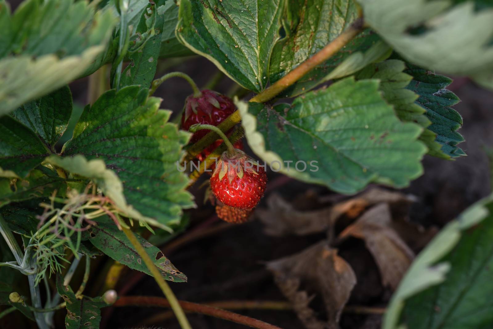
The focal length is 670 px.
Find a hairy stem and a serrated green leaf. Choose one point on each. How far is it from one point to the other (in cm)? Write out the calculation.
Hairy stem: at (283, 83), depth: about 24.1 cm
Serrated green leaf: at (337, 137), depth: about 23.1 cm
Gap across the image: about 2.7 cm
Depth gap = 24.1 - 23.1 = 1.0 cm
Distance = sqrt(gap across the image^2 + depth gap^2) = sqrt(2.7^2 + 1.0^2) = 2.9 cm
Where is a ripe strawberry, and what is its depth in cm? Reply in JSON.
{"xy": [238, 180], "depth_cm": 26.4}
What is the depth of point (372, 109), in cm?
22.8
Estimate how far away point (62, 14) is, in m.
0.213
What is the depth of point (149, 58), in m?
0.260
